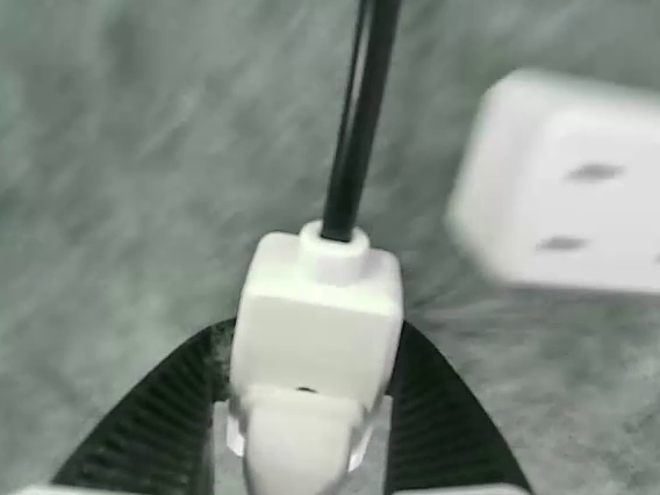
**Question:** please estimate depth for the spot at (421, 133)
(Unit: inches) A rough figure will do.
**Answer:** The depth is 4 in.

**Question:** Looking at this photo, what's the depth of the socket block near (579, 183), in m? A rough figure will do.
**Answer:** It's 0.07 m away.

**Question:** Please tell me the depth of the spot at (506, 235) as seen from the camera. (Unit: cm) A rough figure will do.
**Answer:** Its depth is about 8 cm.

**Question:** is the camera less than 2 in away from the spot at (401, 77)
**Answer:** No.

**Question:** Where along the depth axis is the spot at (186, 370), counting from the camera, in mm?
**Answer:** It's about 105 mm away.

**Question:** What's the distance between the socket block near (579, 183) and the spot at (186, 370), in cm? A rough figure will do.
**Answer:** Estimated: 8 cm.

